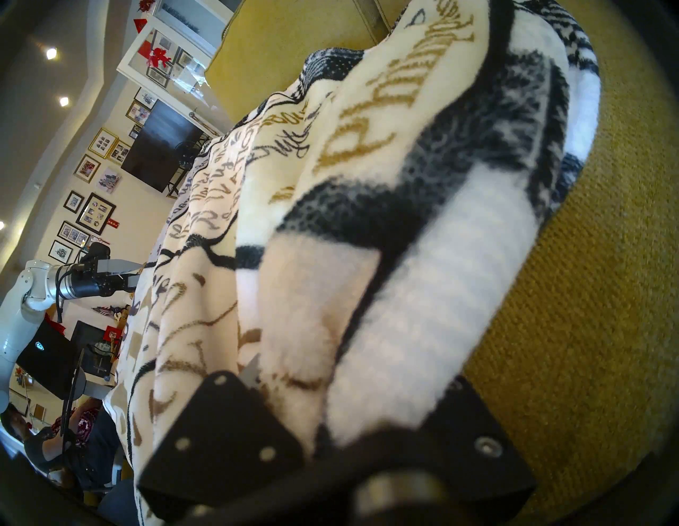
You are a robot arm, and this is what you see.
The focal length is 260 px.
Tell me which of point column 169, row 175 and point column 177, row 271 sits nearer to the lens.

Point column 177, row 271

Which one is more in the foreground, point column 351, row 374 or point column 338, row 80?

Point column 351, row 374

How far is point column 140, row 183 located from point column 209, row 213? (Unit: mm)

5216mm

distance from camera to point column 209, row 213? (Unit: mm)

273mm

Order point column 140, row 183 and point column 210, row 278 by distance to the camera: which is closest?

Point column 210, row 278

